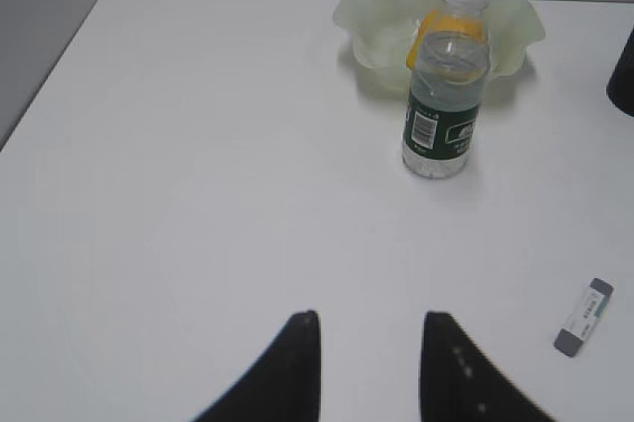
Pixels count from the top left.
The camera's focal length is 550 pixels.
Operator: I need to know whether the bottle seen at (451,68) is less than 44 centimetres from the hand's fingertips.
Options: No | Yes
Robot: Yes
